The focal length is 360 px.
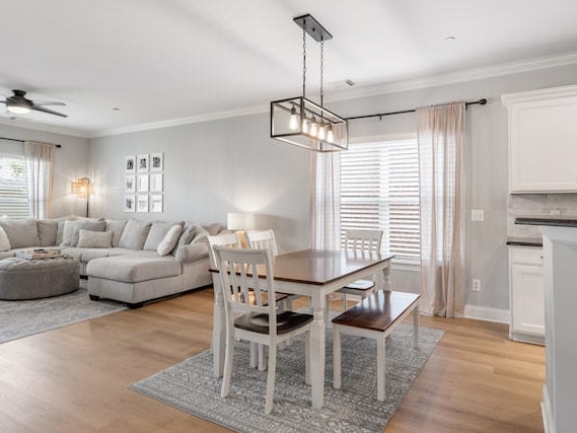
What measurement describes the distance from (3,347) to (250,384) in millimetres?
2288

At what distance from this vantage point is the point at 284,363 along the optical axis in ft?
9.09

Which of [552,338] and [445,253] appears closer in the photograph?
[552,338]

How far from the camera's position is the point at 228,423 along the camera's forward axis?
6.55 feet

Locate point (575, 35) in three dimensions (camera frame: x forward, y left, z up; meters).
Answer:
(3.05, -2.49, 1.56)

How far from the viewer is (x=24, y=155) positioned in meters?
6.67

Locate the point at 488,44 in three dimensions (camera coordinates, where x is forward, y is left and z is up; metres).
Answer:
(3.25, -1.83, 1.58)

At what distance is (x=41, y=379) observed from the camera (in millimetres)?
2543

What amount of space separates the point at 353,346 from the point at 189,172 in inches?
168

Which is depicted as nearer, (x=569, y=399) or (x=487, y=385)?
(x=569, y=399)

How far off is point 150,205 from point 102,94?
7.44ft

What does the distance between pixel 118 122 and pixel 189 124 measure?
1.46 meters

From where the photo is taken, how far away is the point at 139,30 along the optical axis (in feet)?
10.3

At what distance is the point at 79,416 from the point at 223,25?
295 centimetres

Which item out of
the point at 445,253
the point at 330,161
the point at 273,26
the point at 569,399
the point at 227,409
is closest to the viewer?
the point at 569,399

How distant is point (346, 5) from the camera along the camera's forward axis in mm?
2658

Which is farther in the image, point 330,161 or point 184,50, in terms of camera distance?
point 330,161

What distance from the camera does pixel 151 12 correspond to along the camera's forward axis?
282cm

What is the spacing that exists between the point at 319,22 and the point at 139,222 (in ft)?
15.2

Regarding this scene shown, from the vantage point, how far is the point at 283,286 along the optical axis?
7.44ft

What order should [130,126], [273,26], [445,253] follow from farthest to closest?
[130,126], [445,253], [273,26]

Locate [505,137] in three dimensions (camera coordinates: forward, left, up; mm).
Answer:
(3749, -2299, 838)

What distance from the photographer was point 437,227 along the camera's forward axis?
402cm
